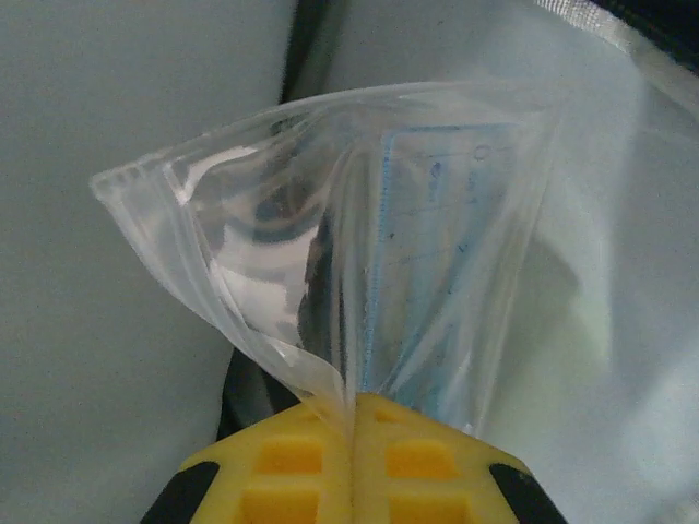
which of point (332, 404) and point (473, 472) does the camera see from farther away point (332, 404)
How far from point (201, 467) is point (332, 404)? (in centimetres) 2.9
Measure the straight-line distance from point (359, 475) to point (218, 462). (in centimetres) 2.1
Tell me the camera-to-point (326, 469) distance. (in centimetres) 6.3
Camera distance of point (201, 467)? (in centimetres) 6.2
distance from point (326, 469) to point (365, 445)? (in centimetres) 0.9
